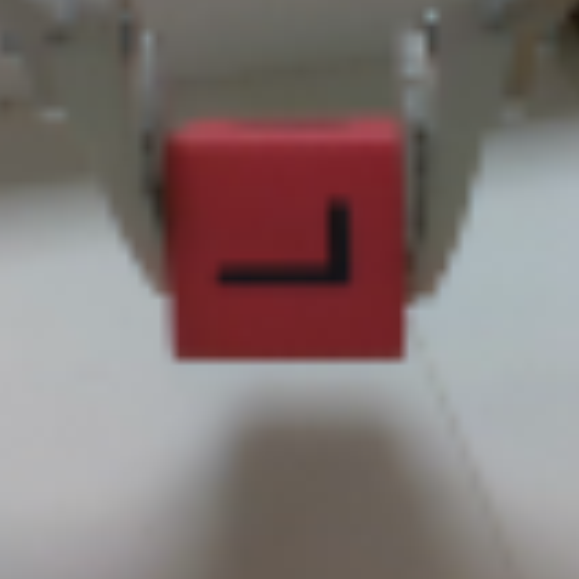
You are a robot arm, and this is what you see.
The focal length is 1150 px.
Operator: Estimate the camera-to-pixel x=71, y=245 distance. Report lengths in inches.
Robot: Estimated at 10.5 in.
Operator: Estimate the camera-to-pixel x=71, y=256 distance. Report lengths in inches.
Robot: Estimated at 10.4 in.
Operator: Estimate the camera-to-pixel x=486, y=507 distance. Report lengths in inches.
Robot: Estimated at 8.3 in.
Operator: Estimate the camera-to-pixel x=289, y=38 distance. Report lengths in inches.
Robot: Estimated at 12.4 in.
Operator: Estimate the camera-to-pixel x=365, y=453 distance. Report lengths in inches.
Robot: Estimated at 8.6 in.
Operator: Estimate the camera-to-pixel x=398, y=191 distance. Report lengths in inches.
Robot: Estimated at 7.5 in.
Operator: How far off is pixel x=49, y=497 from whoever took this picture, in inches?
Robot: Maybe 8.4 in.
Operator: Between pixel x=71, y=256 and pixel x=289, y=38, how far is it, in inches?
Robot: Estimated: 3.8 in.
